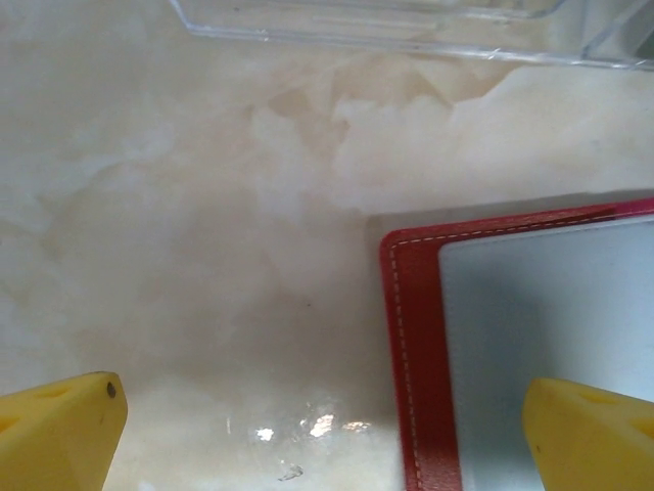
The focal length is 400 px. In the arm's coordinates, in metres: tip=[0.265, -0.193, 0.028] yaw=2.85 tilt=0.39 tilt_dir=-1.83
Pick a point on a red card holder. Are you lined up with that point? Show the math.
Red card holder: pixel (409, 338)
Spot straight below the gripper: (324, 369)
Error right in the image: about 0.022 m
Error up in the image: about 0.010 m
Image right, in the arm's axes = (cos(yaw), sin(yaw)) = (cos(2.85), sin(2.85)) = (-0.958, 0.287)
Image up, in the arm's axes = (-sin(yaw), cos(yaw)) = (-0.287, -0.958)
Move = error right * image right + error up * image up = 0.022 * (-0.958, 0.287) + 0.010 * (-0.287, -0.958) = (-0.024, -0.003) m
New position = tip + move = (0.265, -0.193) + (-0.024, -0.003) = (0.241, -0.196) m
Length of the move = sqrt((-0.024)^2 + (-0.003)^2) = 0.024 m
Lined up (within 0.02 m)? 0.024 >= 0.02, so no
